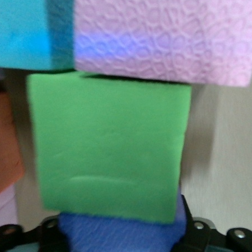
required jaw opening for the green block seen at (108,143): 5.7 centimetres
